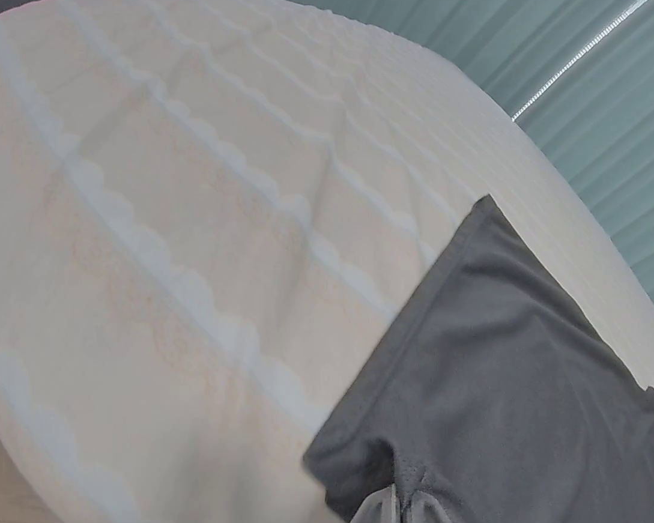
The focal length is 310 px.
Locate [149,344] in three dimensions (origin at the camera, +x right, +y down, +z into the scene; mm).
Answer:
(-70, 28, 113)

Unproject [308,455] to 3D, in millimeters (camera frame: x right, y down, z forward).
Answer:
(-10, 75, 110)

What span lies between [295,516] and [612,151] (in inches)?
67.95

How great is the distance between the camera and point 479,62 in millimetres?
1296

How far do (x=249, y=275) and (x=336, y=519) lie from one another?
113 millimetres

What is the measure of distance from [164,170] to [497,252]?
10.43 inches

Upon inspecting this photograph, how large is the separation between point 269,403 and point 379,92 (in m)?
0.404

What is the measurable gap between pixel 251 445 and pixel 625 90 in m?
1.746

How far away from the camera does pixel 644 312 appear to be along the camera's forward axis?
655mm

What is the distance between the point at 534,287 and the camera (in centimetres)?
26.7

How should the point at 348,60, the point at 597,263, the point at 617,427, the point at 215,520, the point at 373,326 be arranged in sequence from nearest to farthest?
the point at 215,520, the point at 373,326, the point at 617,427, the point at 348,60, the point at 597,263

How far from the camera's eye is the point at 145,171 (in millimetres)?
159

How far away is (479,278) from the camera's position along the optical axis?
0.768ft

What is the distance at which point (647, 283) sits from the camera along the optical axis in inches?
44.40

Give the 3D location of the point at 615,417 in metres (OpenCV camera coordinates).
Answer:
(0.318, 0.159, 0.221)

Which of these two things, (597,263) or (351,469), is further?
(597,263)

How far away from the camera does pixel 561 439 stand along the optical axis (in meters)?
0.164

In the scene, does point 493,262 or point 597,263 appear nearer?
point 493,262

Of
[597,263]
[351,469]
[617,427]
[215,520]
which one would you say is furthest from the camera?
[597,263]

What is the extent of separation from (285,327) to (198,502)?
0.080 meters

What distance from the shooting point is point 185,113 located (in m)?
0.200

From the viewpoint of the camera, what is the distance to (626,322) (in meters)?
0.448

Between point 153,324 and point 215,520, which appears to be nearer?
point 215,520
